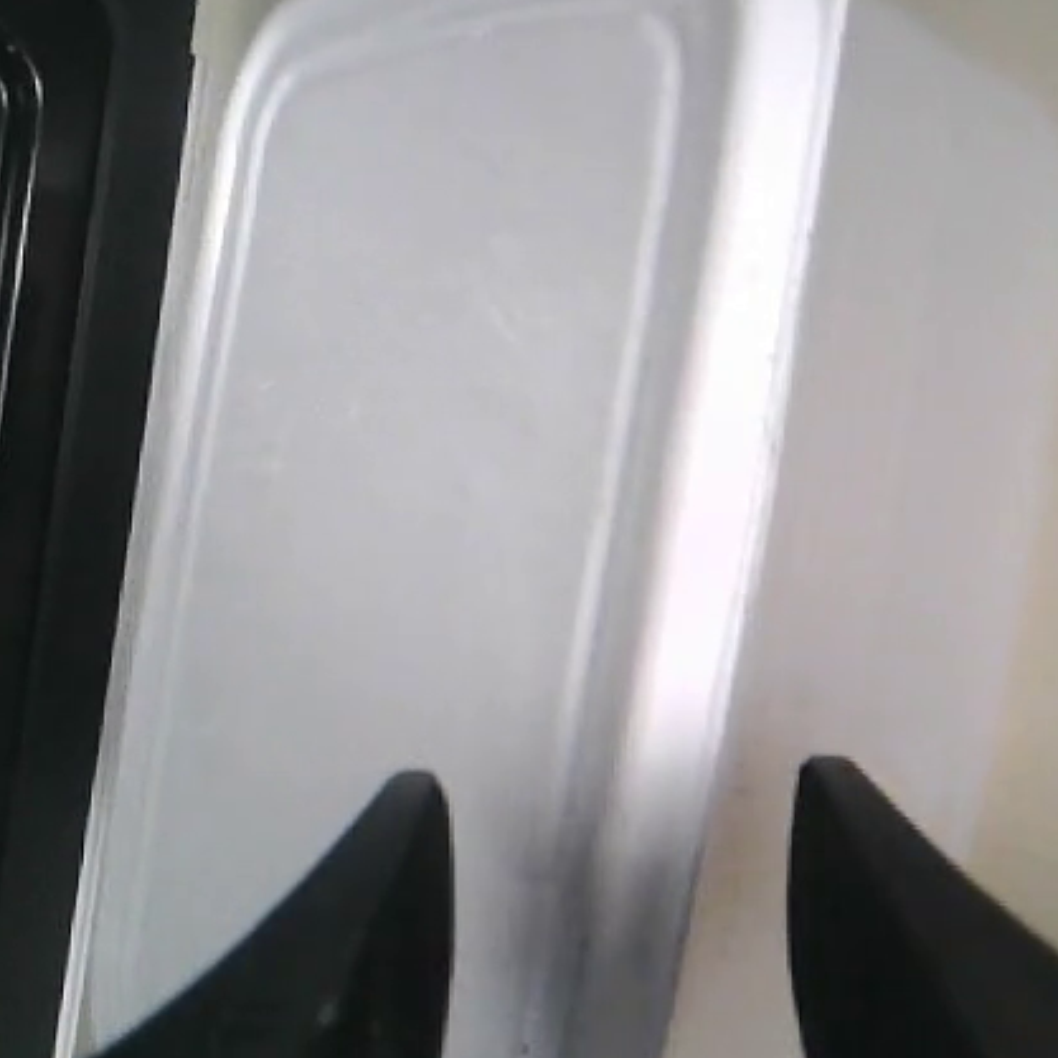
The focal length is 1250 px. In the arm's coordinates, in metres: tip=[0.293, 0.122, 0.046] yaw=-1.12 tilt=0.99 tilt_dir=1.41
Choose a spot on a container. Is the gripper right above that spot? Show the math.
Container: at (422, 419)
Where the gripper would land: (611, 852)
Error right in the image ≈ -0.035 m
Error up in the image ≈ 0.048 m
Image right, in the arm's axes = (cos(yaw), sin(yaw)) = (cos(-1.12), sin(-1.12)) = (0.436, -0.900)
Image up, in the arm's axes = (-sin(yaw), cos(yaw)) = (0.900, 0.436)
Move = error right × image right + error up × image up = -0.035 × (0.436, -0.900) + 0.048 × (0.900, 0.436) = (0.028, 0.052) m
New position = tip + move = (0.293, 0.122) + (0.028, 0.052) = (0.321, 0.174) m
Length of the move = √(0.028² + 0.052²) = 0.059 m
Lined up (within 0.02 m)? 0.059 ≥ 0.02, so no
